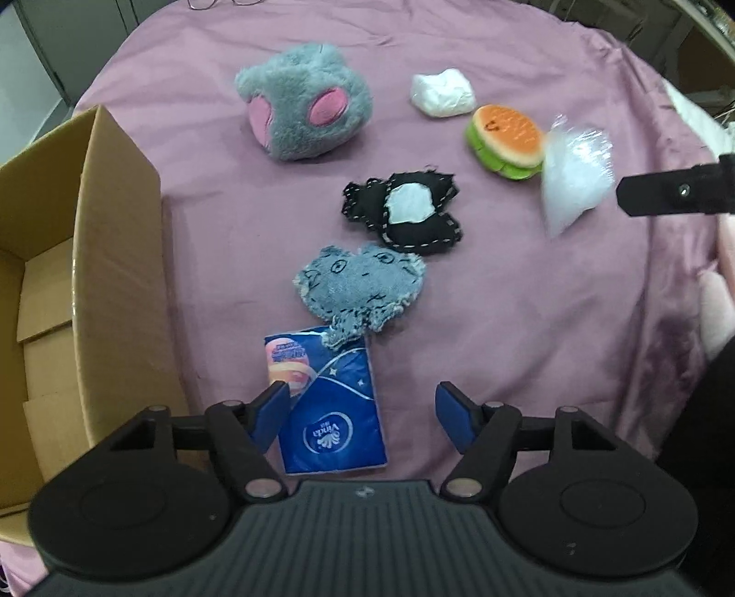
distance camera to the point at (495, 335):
18 centimeters
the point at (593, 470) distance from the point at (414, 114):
25 centimeters
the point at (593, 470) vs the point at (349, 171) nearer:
the point at (593, 470)
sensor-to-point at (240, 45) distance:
26 centimeters
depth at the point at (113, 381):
10 centimeters
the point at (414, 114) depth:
23 centimeters
